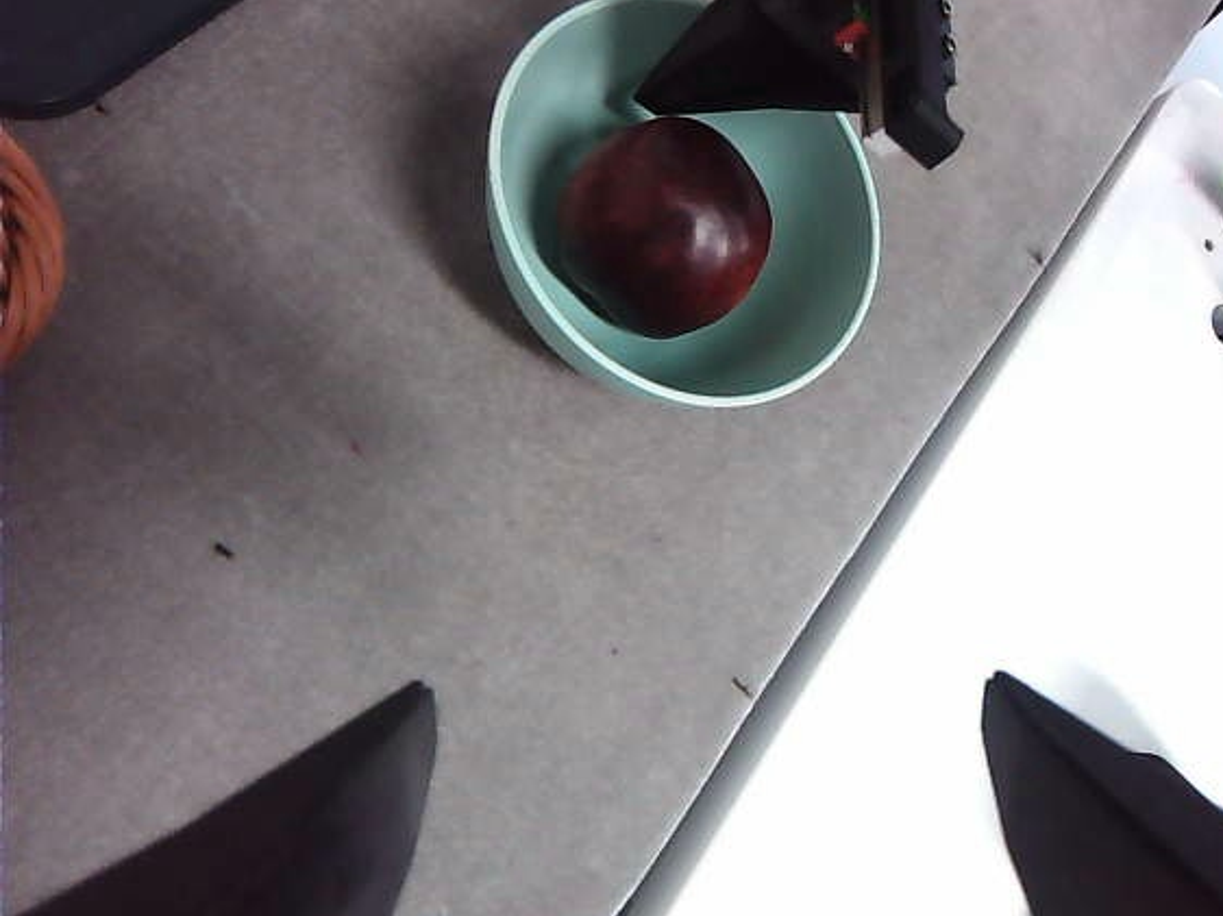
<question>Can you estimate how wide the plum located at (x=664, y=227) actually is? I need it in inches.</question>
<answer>Side to side, the width of the plum located at (x=664, y=227) is about 2.4 inches.</answer>
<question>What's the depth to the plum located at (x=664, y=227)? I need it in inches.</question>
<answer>From the viewpoint of this photo, the plum located at (x=664, y=227) is 10.7 inches away.</answer>
